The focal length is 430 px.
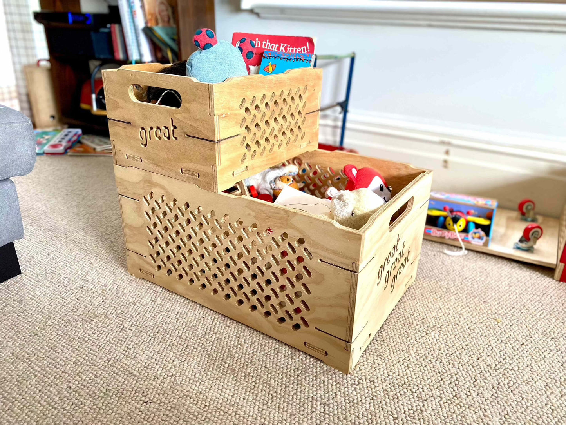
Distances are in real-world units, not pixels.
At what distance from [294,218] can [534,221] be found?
1.05m

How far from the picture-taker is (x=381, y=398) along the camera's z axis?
2.54ft

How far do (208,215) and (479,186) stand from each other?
1085mm

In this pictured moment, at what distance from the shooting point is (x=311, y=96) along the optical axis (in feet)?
3.51

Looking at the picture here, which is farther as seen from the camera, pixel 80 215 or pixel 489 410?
pixel 80 215

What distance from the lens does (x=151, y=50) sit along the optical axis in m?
1.89

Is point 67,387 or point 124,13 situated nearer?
point 67,387

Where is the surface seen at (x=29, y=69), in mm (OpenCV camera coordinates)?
(-1303, -733, 2205)

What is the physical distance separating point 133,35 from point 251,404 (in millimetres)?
1643

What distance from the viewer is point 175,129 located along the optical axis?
2.81 feet

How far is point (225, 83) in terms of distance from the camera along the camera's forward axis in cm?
78

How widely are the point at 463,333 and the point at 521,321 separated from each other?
0.53 ft

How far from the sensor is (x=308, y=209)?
0.96 metres

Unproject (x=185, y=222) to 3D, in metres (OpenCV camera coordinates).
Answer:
(-0.22, 0.02, 0.96)

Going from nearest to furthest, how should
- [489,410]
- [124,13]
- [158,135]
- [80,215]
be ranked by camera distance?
[489,410], [158,135], [80,215], [124,13]

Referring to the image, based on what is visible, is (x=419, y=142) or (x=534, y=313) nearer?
(x=534, y=313)

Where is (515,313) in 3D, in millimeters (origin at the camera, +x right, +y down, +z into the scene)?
(555, 242, 1023)

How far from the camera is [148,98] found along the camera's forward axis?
3.11ft

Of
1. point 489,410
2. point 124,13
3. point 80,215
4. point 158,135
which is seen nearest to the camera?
point 489,410

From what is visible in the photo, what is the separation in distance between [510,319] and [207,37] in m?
0.92

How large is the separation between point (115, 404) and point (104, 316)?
266 mm

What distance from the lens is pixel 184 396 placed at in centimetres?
76

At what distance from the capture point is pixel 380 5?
1.50m
